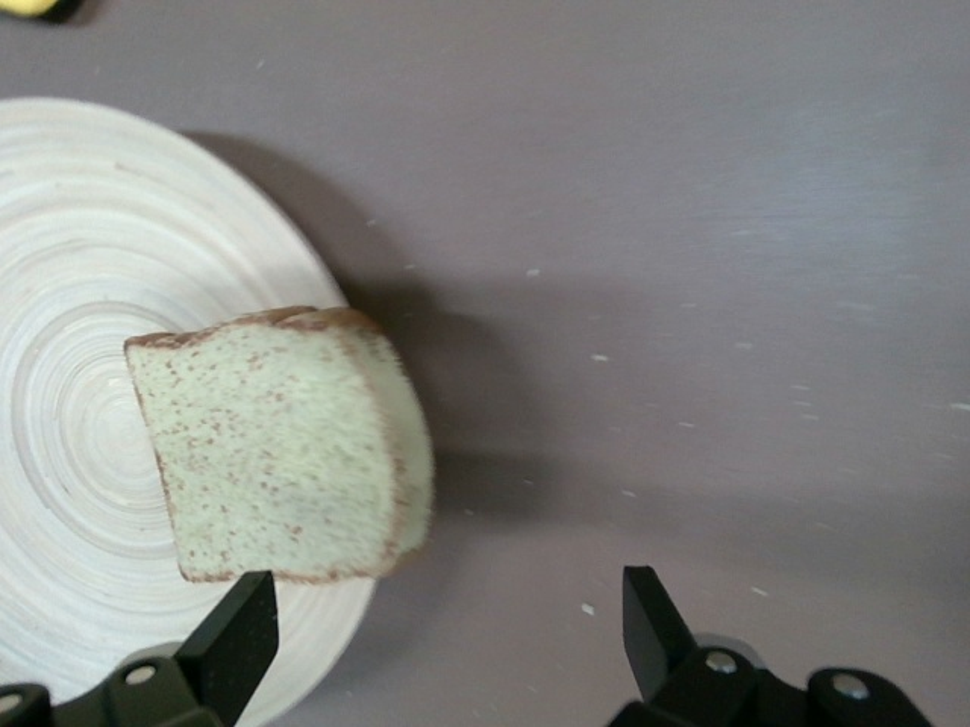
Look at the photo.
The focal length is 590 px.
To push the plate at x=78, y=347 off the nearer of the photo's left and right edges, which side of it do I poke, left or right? right
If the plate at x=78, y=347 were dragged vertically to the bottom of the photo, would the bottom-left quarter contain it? yes
